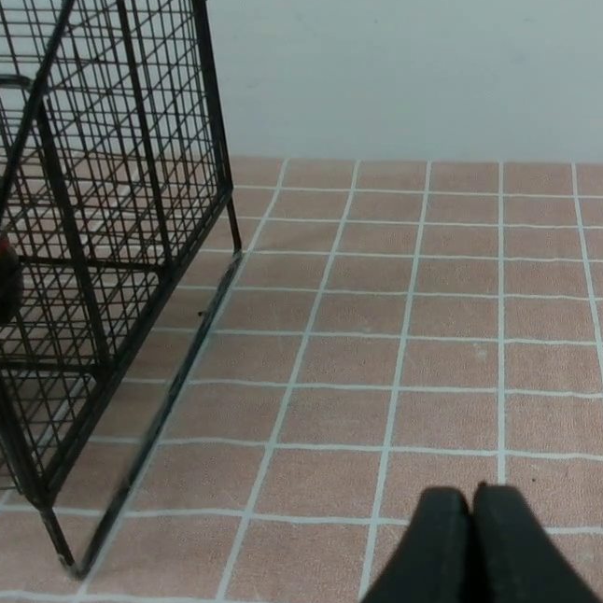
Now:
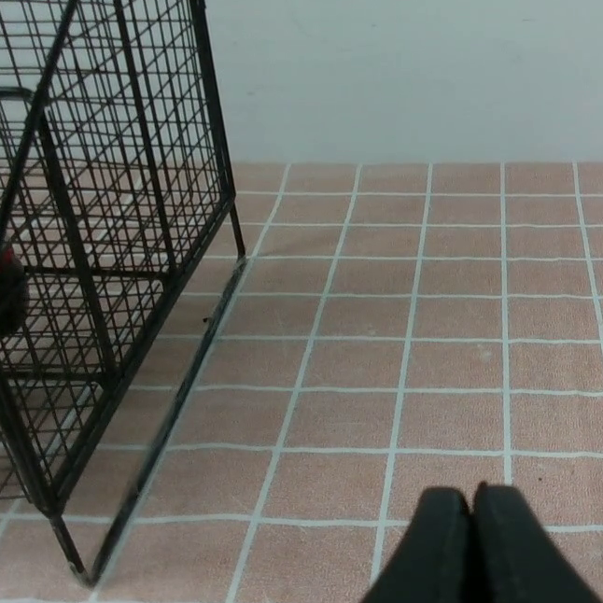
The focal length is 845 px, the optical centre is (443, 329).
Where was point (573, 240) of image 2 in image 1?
[571, 241]
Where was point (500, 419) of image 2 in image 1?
[495, 419]
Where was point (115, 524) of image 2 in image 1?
[105, 517]
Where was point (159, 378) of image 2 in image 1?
[152, 371]
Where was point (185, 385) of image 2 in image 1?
[178, 379]
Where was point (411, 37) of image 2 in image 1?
[412, 34]
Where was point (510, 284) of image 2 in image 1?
[506, 284]
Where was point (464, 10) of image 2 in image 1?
[466, 8]
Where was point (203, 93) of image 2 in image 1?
[202, 86]
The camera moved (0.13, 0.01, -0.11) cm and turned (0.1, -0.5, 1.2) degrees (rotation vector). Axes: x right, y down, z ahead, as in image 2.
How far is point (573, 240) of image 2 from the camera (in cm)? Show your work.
In image 1: (571, 241)
Lens distortion: small
With the camera's turn undone = (571, 241) rotated by (-0.1, 0.5, -1.2) degrees = (577, 240)
Parallax in x = 577 − 573 = 4 px, too small to triangulate
Depth by eye ≈ 50.9 cm
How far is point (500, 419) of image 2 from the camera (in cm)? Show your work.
In image 1: (495, 419)
Lens distortion: small
With the camera's turn undone = (495, 419) rotated by (-0.1, 0.5, -1.2) degrees = (504, 419)
Parallax in x = 504 − 500 = 4 px, too small to triangulate
Depth by eye ≈ 38.2 cm
